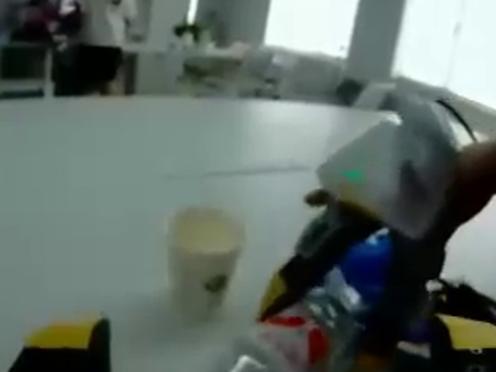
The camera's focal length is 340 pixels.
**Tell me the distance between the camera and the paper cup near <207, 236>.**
About 290 millimetres

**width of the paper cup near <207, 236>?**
About 55 millimetres

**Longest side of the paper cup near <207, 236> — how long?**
About 98 millimetres

